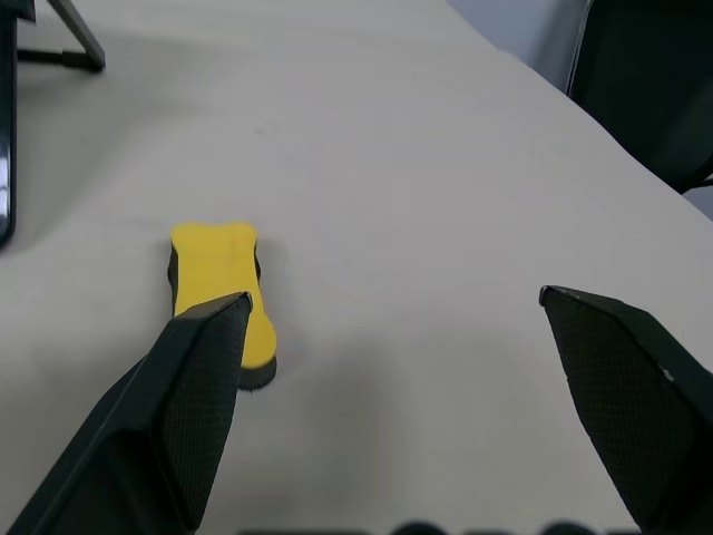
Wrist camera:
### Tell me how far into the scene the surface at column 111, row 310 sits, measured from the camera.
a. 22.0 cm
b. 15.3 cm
b. 15.3 cm

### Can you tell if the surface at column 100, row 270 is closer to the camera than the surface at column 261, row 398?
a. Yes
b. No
b. No

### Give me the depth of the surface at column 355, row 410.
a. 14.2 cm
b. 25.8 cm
a. 14.2 cm

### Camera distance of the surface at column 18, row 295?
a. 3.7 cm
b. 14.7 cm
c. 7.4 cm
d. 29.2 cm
b. 14.7 cm

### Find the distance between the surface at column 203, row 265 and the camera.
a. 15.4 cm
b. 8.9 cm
a. 15.4 cm

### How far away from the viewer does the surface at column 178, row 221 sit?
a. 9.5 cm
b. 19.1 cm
b. 19.1 cm

